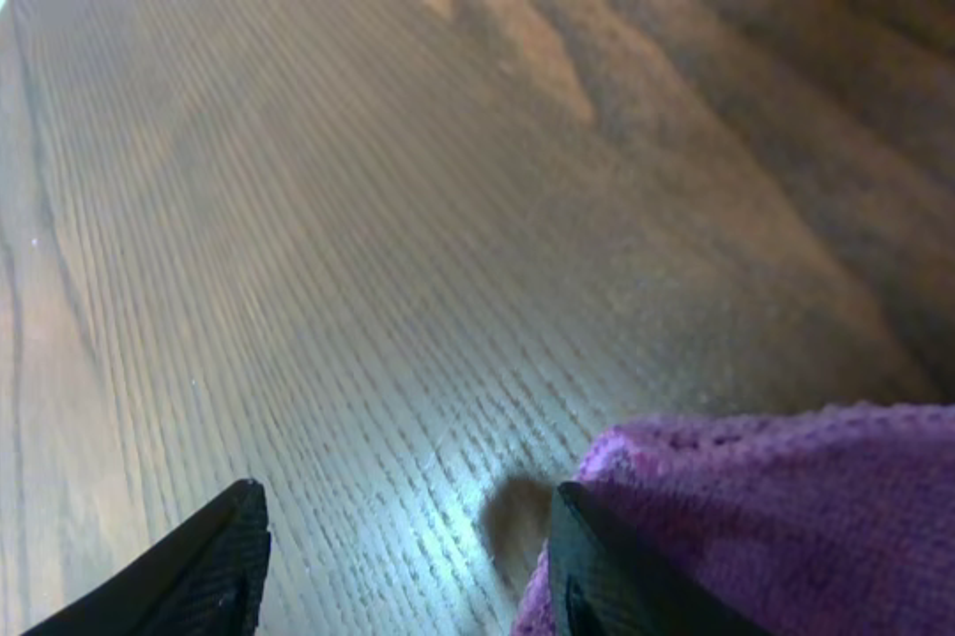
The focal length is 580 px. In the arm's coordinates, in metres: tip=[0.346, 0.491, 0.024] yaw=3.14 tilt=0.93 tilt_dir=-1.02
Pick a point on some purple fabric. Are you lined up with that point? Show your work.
Purple fabric: at (805, 509)
Going straight down, the gripper lands at: (486, 523)
Gap right in the image ~ 0.056 m
Gap up in the image ~ 0.002 m
Image right, in the arm's axes = (cos(yaw), sin(yaw)) = (cos(3.14), sin(3.14)) = (-1.000, 0.002)
Image up, in the arm's axes = (-sin(yaw), cos(yaw)) = (-0.002, -1.000)
Move = gap right * image right + gap up * image up = 0.056 * (-1.000, 0.002) + 0.002 * (-0.002, -1.000) = (-0.056, -0.002) m
Target = tip + move = (0.346, 0.491) + (-0.056, -0.002) = (0.290, 0.489) m
Length of the move = sqrt((-0.056)**2 + (-0.002)**2) = 0.056 m
Lined up (within 0.02 m)? 0.056 >= 0.02, so no
